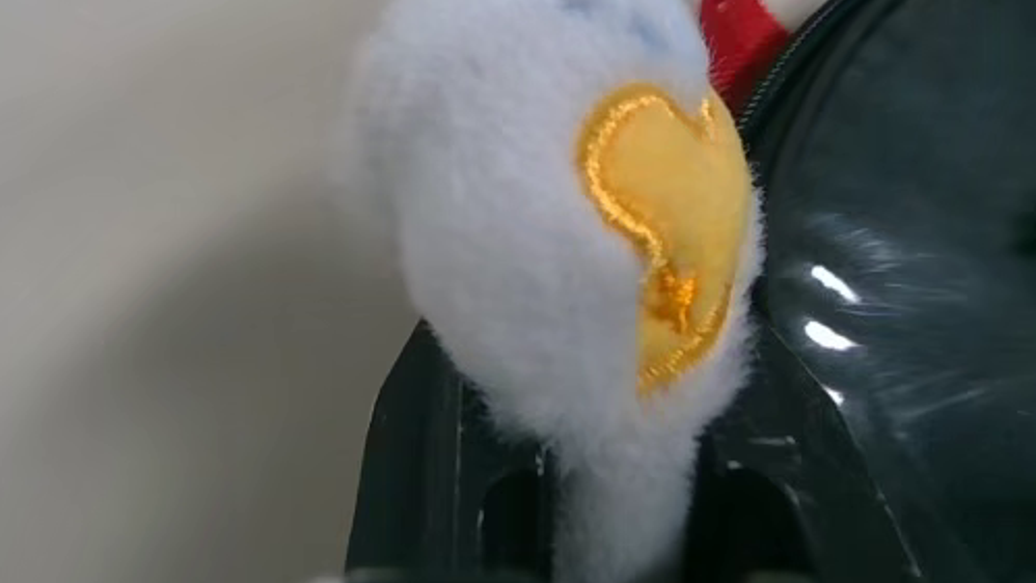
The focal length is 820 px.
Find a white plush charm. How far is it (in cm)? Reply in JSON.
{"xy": [555, 243], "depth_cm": 5.8}
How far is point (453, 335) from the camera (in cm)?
6.2
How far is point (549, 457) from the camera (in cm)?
6.1
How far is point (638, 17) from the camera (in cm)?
7.1
